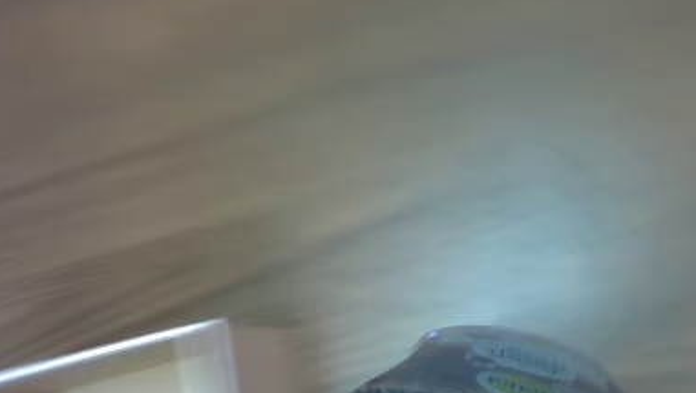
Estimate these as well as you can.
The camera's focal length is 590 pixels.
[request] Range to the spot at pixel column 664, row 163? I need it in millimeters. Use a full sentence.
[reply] The depth at the spot at pixel column 664, row 163 is 326 mm.
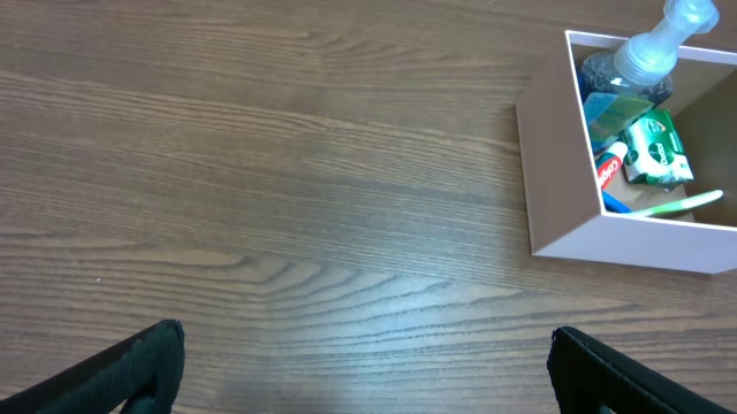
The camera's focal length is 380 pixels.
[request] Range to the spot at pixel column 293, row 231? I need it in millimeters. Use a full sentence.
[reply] The depth at the spot at pixel column 293, row 231 is 341 mm.
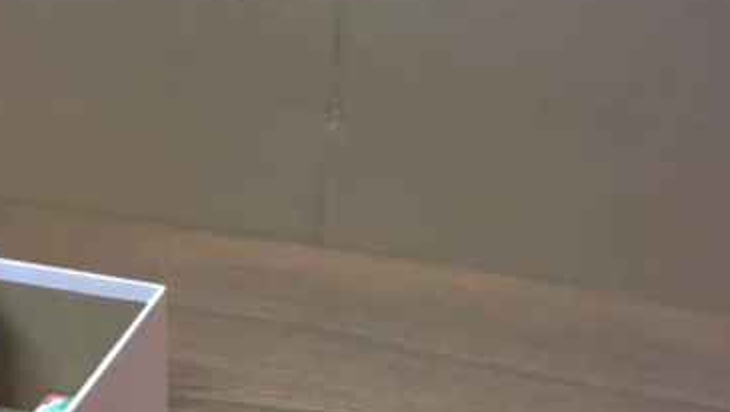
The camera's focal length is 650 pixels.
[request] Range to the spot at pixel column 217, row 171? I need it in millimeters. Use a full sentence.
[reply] The depth at the spot at pixel column 217, row 171 is 622 mm.
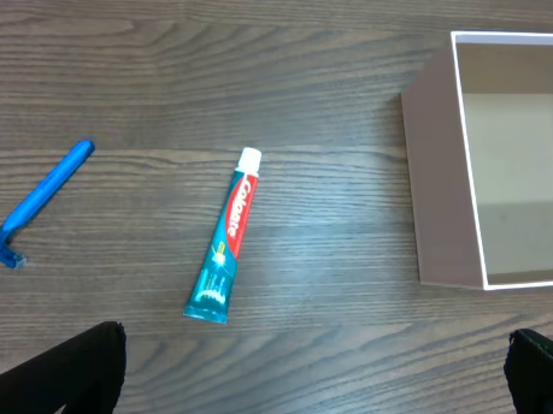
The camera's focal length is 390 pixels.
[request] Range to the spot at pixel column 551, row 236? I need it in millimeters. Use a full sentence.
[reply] The depth at the spot at pixel column 551, row 236 is 355 mm.
